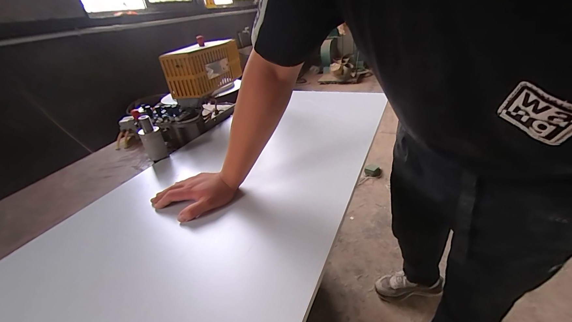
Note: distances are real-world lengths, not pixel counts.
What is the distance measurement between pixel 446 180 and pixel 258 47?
17.78 inches

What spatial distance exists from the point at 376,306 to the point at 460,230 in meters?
0.79

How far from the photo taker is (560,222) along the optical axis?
418mm

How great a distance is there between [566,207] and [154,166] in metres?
0.89

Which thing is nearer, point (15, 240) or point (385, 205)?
point (15, 240)

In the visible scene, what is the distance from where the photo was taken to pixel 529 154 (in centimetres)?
25.8

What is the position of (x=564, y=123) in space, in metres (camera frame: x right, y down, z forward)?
(0.194, -0.026, 0.178)

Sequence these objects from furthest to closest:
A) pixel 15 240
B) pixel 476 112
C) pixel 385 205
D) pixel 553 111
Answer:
pixel 385 205
pixel 15 240
pixel 476 112
pixel 553 111

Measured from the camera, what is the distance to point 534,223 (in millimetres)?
430

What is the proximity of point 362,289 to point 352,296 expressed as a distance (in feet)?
0.19

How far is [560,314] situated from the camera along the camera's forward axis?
102.5cm

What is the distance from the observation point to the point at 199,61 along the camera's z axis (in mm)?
872

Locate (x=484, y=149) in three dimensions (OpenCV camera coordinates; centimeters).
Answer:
(23.5, -1.3, 30.3)

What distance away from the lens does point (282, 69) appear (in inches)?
16.69

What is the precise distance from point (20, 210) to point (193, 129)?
49.0cm

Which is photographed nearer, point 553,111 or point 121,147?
point 553,111

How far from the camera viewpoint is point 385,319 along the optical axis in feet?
3.53

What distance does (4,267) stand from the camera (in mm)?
460

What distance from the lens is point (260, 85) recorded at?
439 millimetres

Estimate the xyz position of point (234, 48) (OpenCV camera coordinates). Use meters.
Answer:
(-0.213, -0.463, 1.051)

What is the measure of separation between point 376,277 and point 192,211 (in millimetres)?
1079

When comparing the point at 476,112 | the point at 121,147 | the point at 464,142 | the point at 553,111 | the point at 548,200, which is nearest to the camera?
the point at 553,111

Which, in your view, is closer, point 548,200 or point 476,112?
point 476,112
